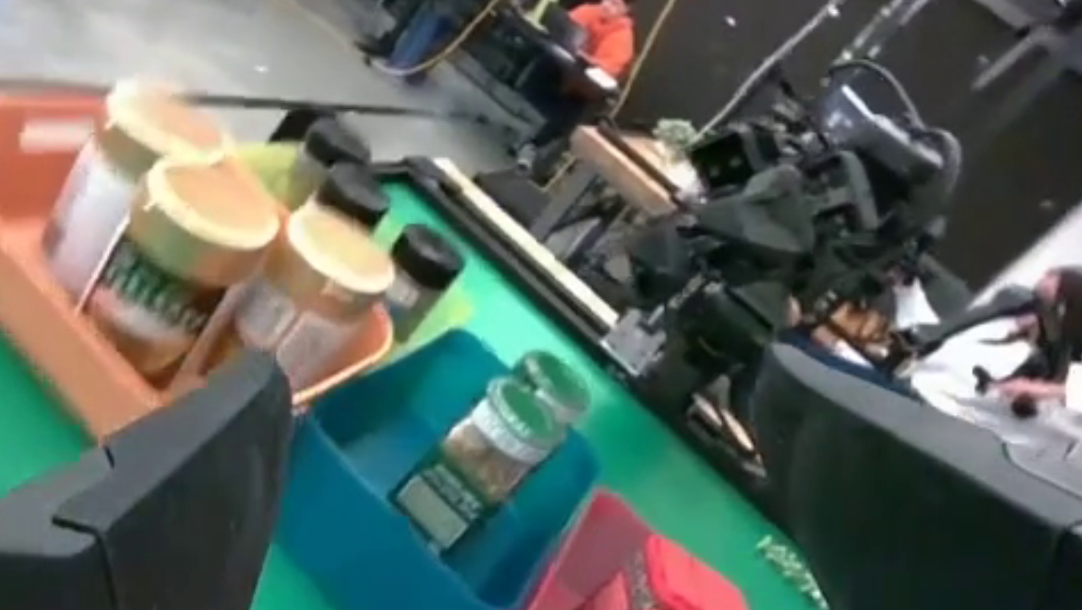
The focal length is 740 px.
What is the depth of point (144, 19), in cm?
308.7
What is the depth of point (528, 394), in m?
0.369
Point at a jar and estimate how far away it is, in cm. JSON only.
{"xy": [154, 126], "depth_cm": 34.6}
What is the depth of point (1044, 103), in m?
3.324
